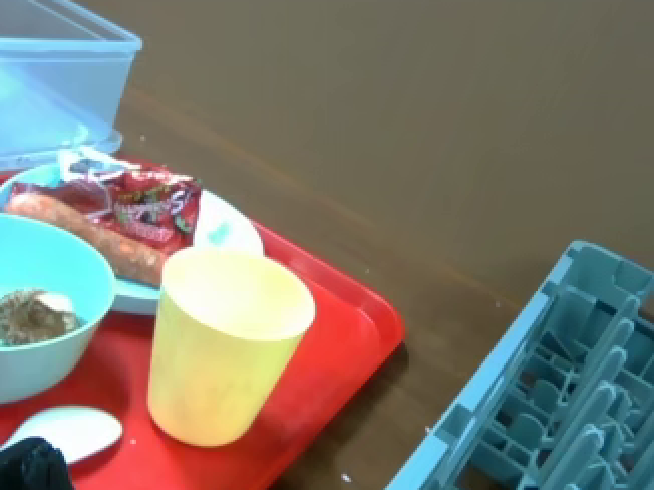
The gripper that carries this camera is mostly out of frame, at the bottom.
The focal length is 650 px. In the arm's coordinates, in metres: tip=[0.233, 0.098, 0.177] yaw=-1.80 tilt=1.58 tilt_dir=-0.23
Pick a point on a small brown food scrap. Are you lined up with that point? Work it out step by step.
Small brown food scrap: at (31, 316)
Where the gripper would land, going straight down: below the image
Gap right in the image ≈ -0.126 m
Gap up in the image ≈ 0.210 m
Image right, in the arm's axes = (cos(yaw), sin(yaw)) = (cos(-1.80), sin(-1.80)) = (-0.227, -0.974)
Image up, in the arm's axes = (-sin(yaw), cos(yaw)) = (0.974, -0.227)
Move = gap right × image right + gap up × image up = -0.126 × (-0.227, -0.974) + 0.210 × (0.974, -0.227) = (0.233, 0.075) m
New position = tip + move = (0.233, 0.098) + (0.233, 0.075) = (0.466, 0.173) m
Distance to move = √(0.233² + 0.075²) = 0.245 m
Lined up (within 0.02 m)? 0.245 ≥ 0.02, so no
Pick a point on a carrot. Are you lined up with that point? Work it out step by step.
Carrot: at (133, 258)
Where the gripper would land, going straight down: below the image
Gap right in the image ≈ -0.103 m
Gap up in the image ≈ 0.300 m
Image right, in the arm's axes = (cos(yaw), sin(yaw)) = (cos(-1.80), sin(-1.80)) = (-0.227, -0.974)
Image up, in the arm's axes = (-sin(yaw), cos(yaw)) = (0.974, -0.227)
Move = gap right × image right + gap up × image up = -0.103 × (-0.227, -0.974) + 0.300 × (0.974, -0.227) = (0.316, 0.032) m
New position = tip + move = (0.233, 0.098) + (0.316, 0.032) = (0.549, 0.130) m
Distance to move = √(0.316² + 0.032²) = 0.318 m
Lined up (within 0.02 m)? 0.318 ≥ 0.02, so no
